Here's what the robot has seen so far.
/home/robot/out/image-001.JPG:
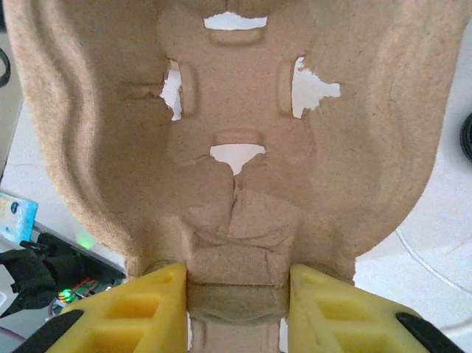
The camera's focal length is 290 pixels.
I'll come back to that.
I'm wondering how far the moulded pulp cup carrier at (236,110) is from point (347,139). Point (347,139) and the moulded pulp cup carrier at (236,110) sit about 48 mm from each other.
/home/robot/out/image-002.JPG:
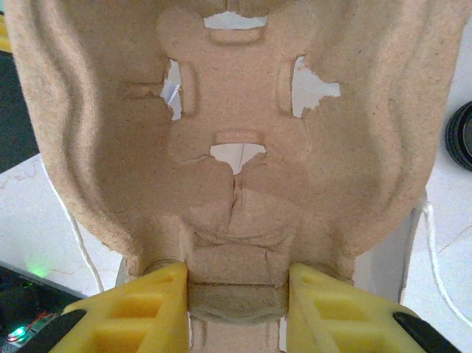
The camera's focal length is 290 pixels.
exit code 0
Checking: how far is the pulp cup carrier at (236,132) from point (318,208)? distance from the pulp cup carrier at (236,132) to point (318,208) is roughly 45 mm
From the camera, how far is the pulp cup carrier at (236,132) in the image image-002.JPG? The distance between the lens and the pulp cup carrier at (236,132) in the image image-002.JPG is 116 mm.
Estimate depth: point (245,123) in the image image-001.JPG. The distance from the camera to point (245,123) in the image image-001.JPG is 119 mm.
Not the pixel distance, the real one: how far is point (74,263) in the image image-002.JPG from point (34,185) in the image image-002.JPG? The real-world distance between point (74,263) in the image image-002.JPG and point (34,185) in the image image-002.JPG is approximately 140 mm.
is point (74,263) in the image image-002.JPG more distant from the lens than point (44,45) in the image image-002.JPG Yes.
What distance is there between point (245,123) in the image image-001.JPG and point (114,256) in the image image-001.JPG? The distance of point (245,123) in the image image-001.JPG from point (114,256) in the image image-001.JPG is about 481 mm.
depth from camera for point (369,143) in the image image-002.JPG Seen from the camera, point (369,143) in the image image-002.JPG lies at a depth of 79 mm.
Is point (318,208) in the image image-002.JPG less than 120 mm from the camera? Yes.
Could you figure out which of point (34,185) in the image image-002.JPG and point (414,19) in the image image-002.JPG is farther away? Between point (34,185) in the image image-002.JPG and point (414,19) in the image image-002.JPG, the greater distance from the camera belongs to point (34,185) in the image image-002.JPG.
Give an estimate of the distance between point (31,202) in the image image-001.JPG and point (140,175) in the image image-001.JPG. The distance from point (31,202) in the image image-001.JPG to point (140,175) in the image image-001.JPG is 607 mm.
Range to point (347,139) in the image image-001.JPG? The z-distance from the camera to point (347,139) in the image image-001.JPG is 88 mm.
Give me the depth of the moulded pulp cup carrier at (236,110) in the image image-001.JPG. The camera is separated from the moulded pulp cup carrier at (236,110) in the image image-001.JPG by 118 mm.
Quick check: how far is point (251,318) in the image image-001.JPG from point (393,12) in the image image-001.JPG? The distance separating point (251,318) in the image image-001.JPG and point (393,12) in the image image-001.JPG is roughly 90 mm.
